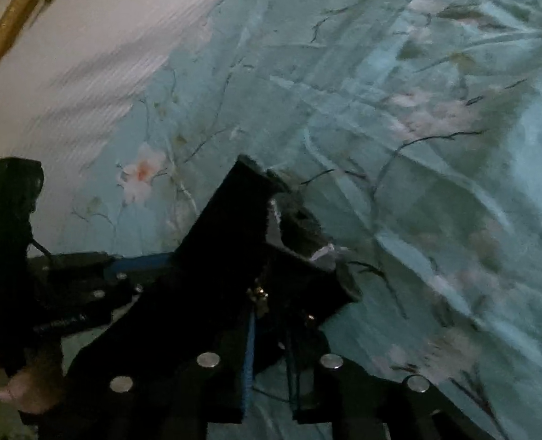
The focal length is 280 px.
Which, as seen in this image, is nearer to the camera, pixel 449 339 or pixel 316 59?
pixel 449 339

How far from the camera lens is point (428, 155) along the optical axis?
0.138 metres

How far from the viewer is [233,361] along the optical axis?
7.6cm

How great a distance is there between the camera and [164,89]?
40.5cm

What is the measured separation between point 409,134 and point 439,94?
0.126 feet

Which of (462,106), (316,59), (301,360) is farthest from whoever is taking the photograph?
(316,59)

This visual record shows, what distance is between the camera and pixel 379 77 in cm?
18.3

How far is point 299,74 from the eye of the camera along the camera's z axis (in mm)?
240

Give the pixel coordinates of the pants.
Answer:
(224, 225)

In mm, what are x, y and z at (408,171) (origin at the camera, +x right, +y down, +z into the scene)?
(77, -28, 143)

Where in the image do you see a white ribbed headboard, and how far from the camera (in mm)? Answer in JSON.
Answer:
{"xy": [95, 46], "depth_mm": 356}

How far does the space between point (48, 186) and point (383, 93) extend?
605mm

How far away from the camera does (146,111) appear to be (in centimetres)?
41.7

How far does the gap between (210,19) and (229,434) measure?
1.800 ft

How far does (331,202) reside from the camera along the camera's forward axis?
0.174 m

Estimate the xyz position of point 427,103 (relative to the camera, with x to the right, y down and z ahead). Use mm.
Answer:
(100, -75, 150)

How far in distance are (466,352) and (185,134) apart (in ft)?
1.137

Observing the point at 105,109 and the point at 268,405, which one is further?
the point at 105,109

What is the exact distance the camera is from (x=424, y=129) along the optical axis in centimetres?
14.5
